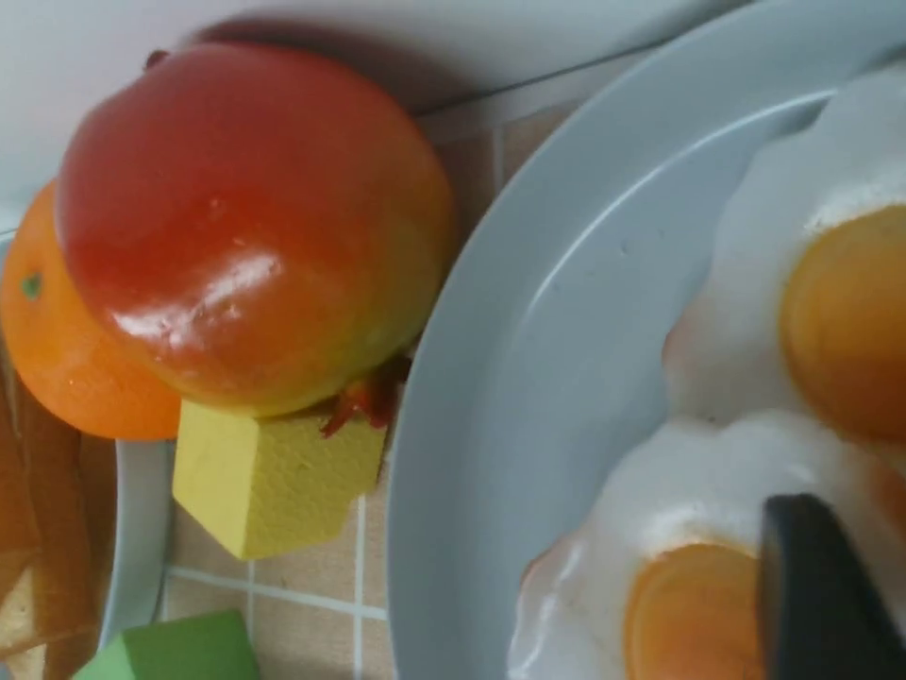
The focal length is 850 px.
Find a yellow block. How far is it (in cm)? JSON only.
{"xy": [270, 480], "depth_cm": 19.3}
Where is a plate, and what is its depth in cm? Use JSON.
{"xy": [534, 402], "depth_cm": 18.1}
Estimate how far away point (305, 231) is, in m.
0.152
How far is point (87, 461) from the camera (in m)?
0.276
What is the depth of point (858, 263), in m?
0.135
